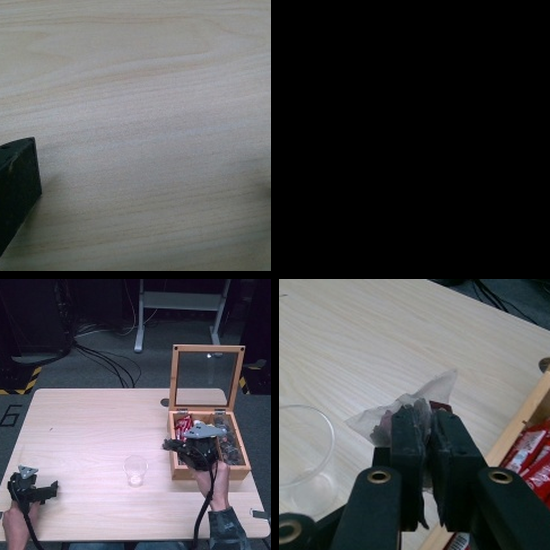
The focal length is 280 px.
The distance of the surface at (406,471) from the surface at (359,544) is about 3.0 centimetres.
The distance of the surface at (419,383) from the surface at (390,302) is about 19.6 centimetres.
The distance of the surface at (479,306) from the surface at (366,502) is about 50.5 centimetres.
